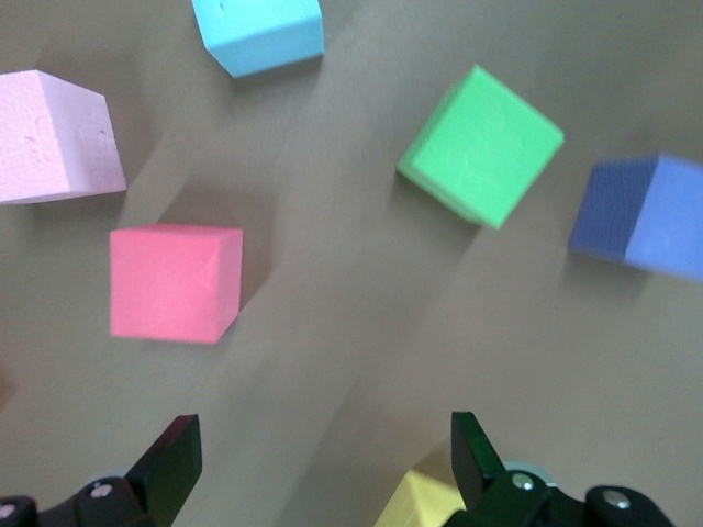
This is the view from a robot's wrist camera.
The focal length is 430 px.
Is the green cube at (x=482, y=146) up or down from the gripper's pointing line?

Go up.

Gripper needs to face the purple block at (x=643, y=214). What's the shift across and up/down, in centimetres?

Just 17.5 cm right and 7.9 cm up.

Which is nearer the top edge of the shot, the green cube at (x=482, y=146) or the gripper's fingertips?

The green cube at (x=482, y=146) is closer to the top edge than the gripper's fingertips.

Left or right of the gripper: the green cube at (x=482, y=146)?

I'd say right.

